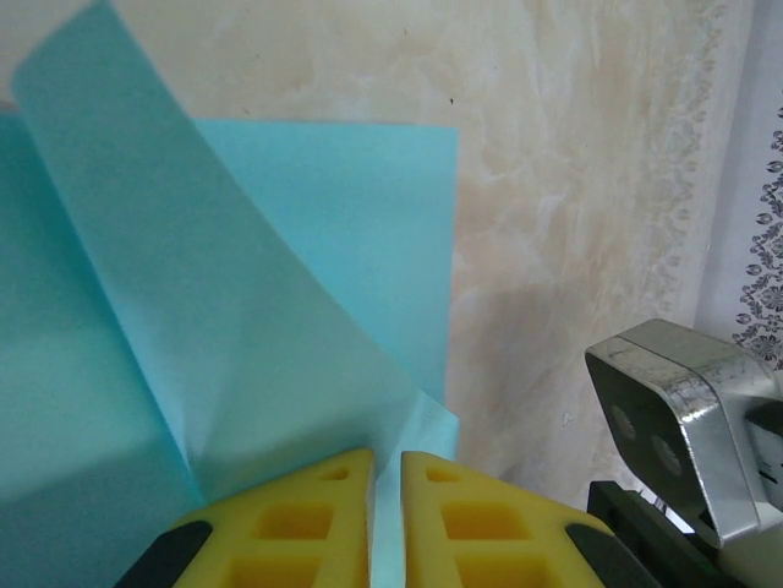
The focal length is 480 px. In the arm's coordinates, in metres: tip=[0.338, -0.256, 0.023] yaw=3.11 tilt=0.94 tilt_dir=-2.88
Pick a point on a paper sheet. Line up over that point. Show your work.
Paper sheet: at (306, 271)
Spot straight below the gripper: (383, 472)
Error right in the picture ≈ -0.015 m
Error up in the picture ≈ 0.042 m
Picture right, in the arm's axes = (cos(yaw), sin(yaw)) = (cos(3.11), sin(3.11)) = (-1.000, 0.032)
Picture up, in the arm's axes = (-sin(yaw), cos(yaw)) = (-0.032, -1.000)
Move = error right · picture right + error up · picture up = -0.015 · (-1.000, 0.032) + 0.042 · (-0.032, -1.000) = (0.014, -0.042) m
Goal = tip + move = (0.338, -0.256) + (0.014, -0.042) = (0.352, -0.298) m
Distance to move = √(0.014² + (-0.042)²) = 0.044 m
Lined up before moving (within 0.02 m)? 0.044 ≥ 0.02, so no
